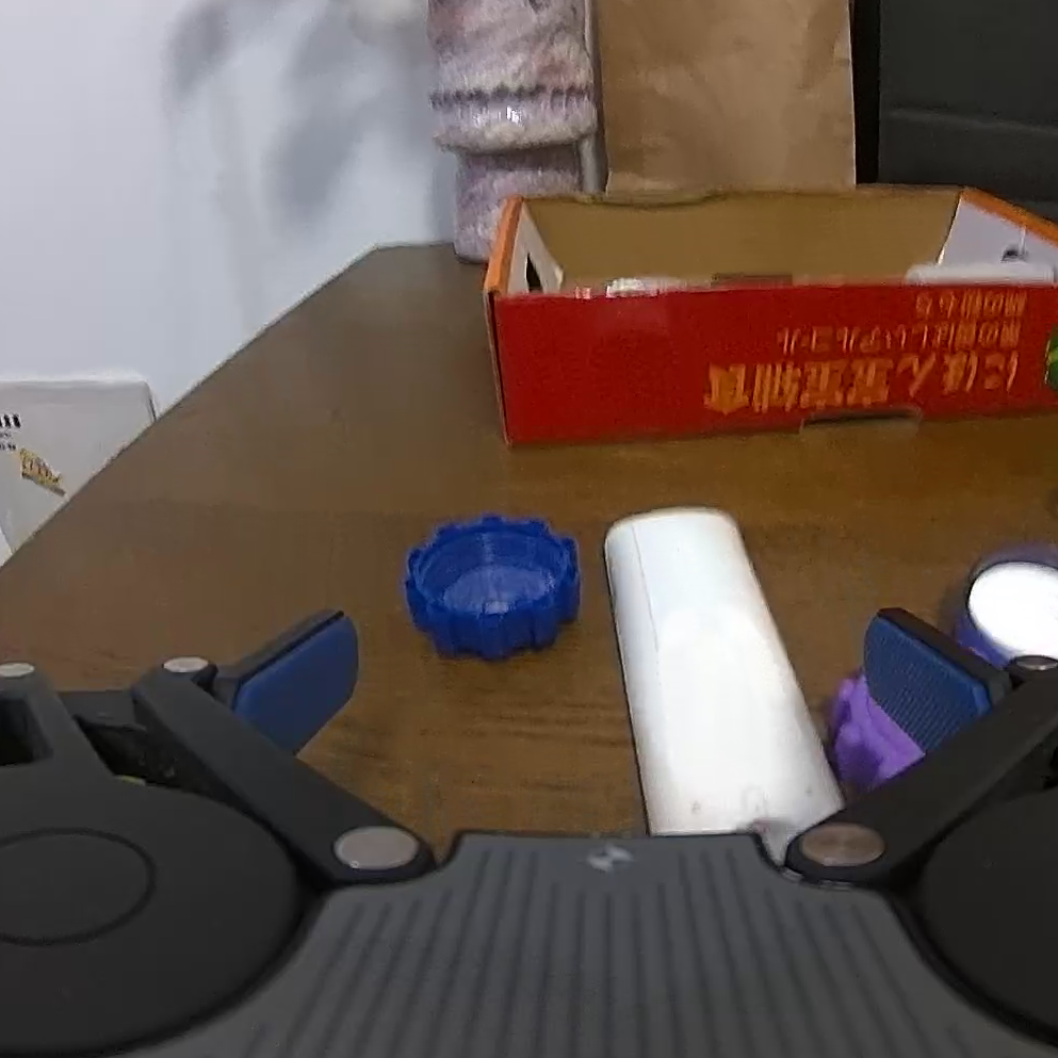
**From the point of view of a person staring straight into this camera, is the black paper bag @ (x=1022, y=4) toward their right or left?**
left

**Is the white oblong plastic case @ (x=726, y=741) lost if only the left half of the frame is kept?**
yes

